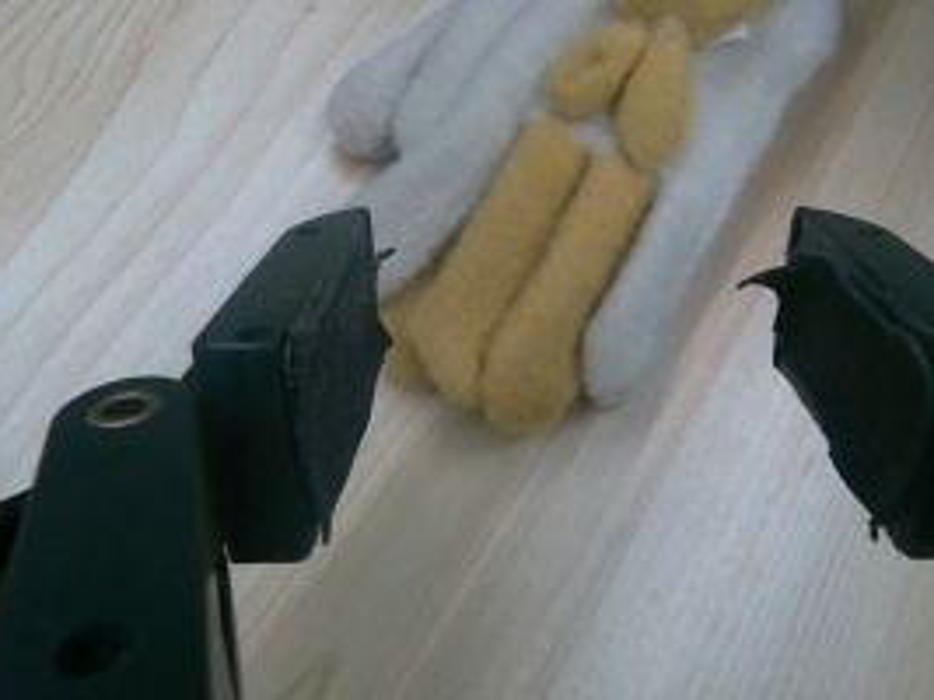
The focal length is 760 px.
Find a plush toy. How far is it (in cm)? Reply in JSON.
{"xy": [638, 117], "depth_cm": 17.3}
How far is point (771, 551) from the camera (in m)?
0.18
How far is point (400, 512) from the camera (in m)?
0.17
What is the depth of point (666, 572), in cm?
17.3
